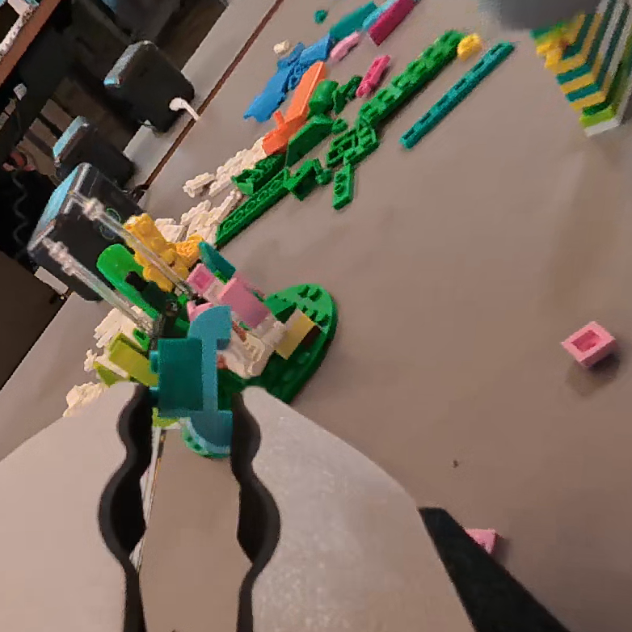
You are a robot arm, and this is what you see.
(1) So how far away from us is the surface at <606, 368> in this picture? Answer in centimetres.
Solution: 16.3
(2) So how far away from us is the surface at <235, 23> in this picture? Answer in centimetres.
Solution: 66.5
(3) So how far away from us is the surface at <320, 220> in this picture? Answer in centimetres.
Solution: 30.2
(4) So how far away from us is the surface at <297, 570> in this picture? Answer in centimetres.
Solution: 8.0
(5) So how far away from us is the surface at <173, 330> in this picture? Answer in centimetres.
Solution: 23.4
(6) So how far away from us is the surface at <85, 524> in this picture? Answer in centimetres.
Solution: 8.2
